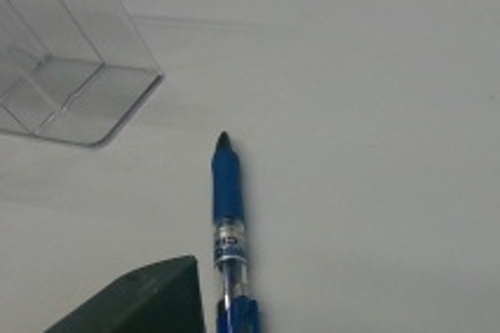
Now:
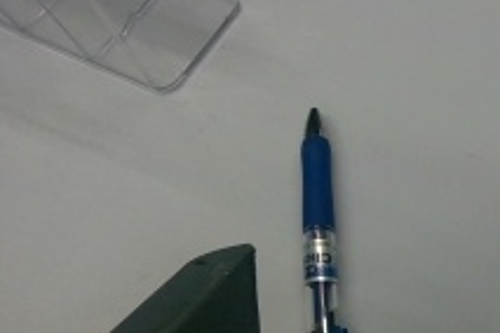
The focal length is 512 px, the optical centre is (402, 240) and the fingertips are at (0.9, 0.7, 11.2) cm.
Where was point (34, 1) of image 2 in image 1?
out of view
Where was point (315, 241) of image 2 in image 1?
[221, 228]
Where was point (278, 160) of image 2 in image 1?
[197, 181]
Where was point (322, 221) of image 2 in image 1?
[230, 214]
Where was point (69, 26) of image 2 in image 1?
[17, 113]
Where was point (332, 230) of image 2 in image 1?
[240, 221]
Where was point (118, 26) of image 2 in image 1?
[59, 106]
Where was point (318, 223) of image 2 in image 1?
[225, 216]
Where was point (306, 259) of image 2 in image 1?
[215, 244]
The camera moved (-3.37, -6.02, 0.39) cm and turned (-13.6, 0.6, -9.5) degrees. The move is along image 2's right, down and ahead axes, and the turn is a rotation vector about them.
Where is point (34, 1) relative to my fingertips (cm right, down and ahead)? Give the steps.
In image 1: out of view, so can't triangulate
Estimated depth ≈ 19.7 cm
Right of the camera ≈ -14.3 cm
Down from the camera ≈ -9.3 cm
Offset = (right, down, depth) − fingertips = (-14.3, -9.3, 19.7) − (0.9, 0.7, 11.2) = (-15.2, -10.0, 8.5) cm
Is that point where the fingertips would close? no
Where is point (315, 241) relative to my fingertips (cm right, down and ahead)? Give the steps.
In image 1: (221, 228)
Lens distortion: small
With the camera's turn undone = (221, 228) rotated by (13.6, -0.6, 9.5) degrees = (222, 71)
Disparity in y = 71 − 241 = -170 px
Pixels from centre = 71 − 240 = -169 px
Depth = (focal length × move down − pixels from centre × move ahead) / disparity = (512 × (-6.02) − (-169) × 0.39) / (-170) = (-3082.24 − (-65.91)) / (-170) = -3016.33 / (-170) = 17.7 cm
Right of the camera = (x − centre x) × depth / focal length = (315 − 402) × 17.7 / 512 = -3.0 cm
Down from the camera = (y − centre y) × depth / focal length = (241 − 240) × 17.7 / 512 = 0.0 cm
Offset = (right, down, depth) − fingertips = (-3.0, 0.0, 17.7) − (0.9, 0.7, 11.2) = (-3.9, -0.7, 6.5) cm
Is that point where the fingertips would close? no
